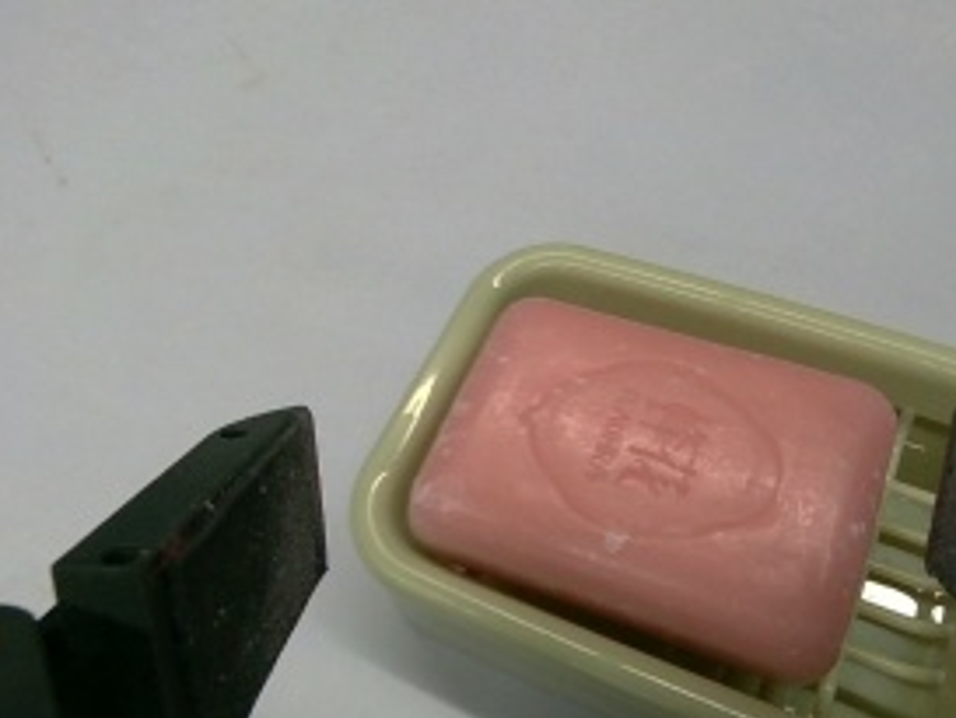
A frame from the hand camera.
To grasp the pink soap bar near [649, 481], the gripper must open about 52 millimeters.
